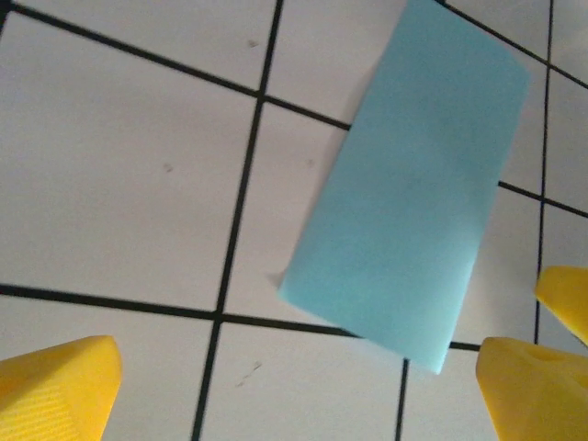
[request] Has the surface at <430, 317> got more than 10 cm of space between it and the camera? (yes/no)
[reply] yes
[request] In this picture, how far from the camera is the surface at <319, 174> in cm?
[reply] The camera is 17.5 cm from the surface at <319, 174>.
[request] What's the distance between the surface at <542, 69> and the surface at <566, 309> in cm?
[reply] It comes to 20.7 cm.
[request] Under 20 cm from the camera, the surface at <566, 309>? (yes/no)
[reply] yes
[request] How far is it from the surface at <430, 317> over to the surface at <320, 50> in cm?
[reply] 15.0 cm or so.
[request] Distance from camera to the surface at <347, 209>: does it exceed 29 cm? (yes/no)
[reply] no
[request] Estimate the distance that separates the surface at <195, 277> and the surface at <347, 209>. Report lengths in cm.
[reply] 7.9 cm
